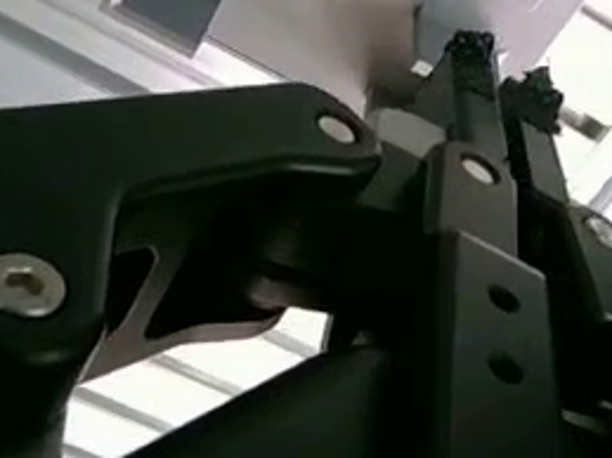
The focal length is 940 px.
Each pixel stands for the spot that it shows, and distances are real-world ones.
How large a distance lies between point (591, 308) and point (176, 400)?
0.369 m

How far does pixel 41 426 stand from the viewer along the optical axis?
0.251ft

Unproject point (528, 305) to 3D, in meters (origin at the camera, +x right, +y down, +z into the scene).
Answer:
(0.022, 0.008, 0.093)

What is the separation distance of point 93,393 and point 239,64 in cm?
19.1

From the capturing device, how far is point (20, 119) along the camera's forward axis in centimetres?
9.1

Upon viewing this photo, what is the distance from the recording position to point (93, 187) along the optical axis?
0.287ft

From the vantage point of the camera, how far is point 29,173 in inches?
3.38

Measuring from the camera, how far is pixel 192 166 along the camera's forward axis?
96mm

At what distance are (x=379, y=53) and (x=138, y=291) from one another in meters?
0.249

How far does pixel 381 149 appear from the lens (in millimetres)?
115

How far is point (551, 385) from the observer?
84 millimetres

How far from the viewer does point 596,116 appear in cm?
34.6

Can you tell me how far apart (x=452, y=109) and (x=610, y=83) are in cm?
22.3

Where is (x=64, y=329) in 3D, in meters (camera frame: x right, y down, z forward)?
(-0.018, 0.007, 0.074)

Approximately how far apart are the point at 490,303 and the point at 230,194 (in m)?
0.030

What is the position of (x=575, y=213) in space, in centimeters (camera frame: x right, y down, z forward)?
(3.7, -0.2, 12.6)

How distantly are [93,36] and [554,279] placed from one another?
26.8cm

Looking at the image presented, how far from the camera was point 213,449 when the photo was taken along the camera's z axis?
0.073 metres
